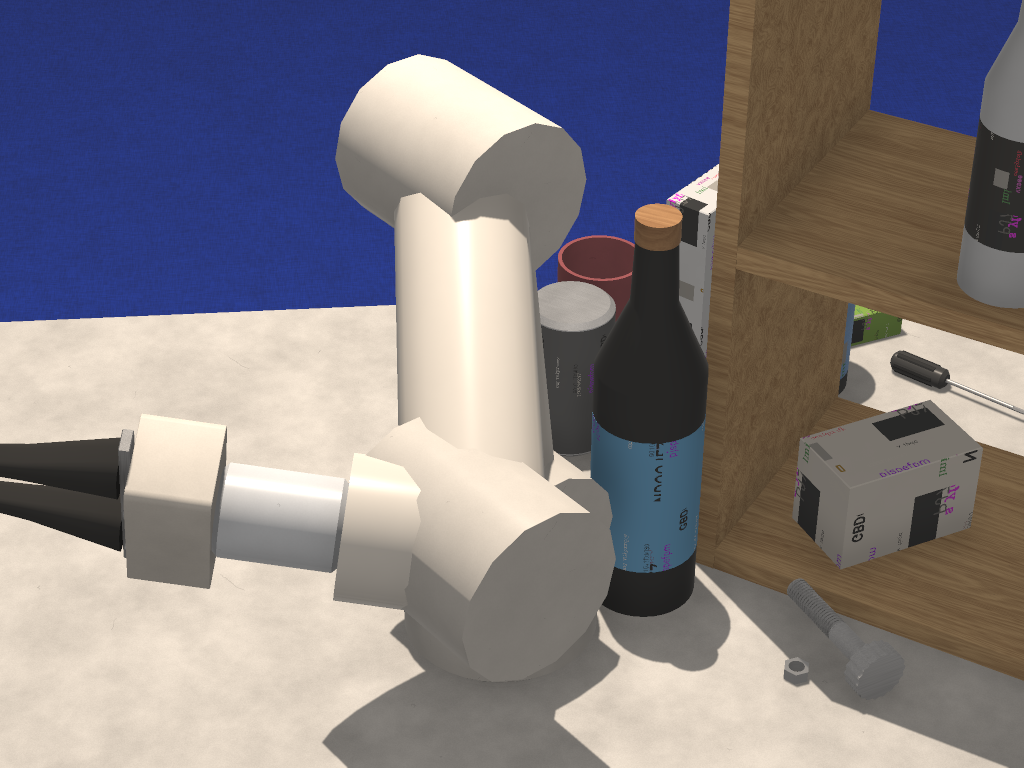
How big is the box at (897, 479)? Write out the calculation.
Real span ~ 13.8 cm
Endpoints: (793, 511), (981, 455)
Apparent span = sqrt((981 - 793)**2 + (511 - 455)**2) = 196 px
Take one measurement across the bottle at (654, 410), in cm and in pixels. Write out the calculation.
Real span ~ 7.5 cm
Endpoints: (592, 407), (705, 413)
Apparent span = sqrt((705 - 592)**2 + (413 - 407)**2) = 113 px
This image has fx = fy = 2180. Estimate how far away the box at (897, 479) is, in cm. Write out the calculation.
Depth = focal length * real span / apparent span = 2180 * 13.8 / 196 = 153.5 cm
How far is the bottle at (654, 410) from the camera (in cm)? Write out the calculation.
Depth = focal length * real span / apparent span = 2180 * 7.5 / 113 = 144.7 cm
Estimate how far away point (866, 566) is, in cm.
153.6
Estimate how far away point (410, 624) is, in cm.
148.0
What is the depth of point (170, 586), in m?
1.541
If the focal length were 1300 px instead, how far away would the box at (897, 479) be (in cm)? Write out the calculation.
Depth = focal length * real span / apparent span = 1300 * 13.8 / 196 = 91.5 cm
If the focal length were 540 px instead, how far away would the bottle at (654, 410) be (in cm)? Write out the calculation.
Depth = focal length * real span / apparent span = 540 * 7.5 / 113 = 35.8 cm
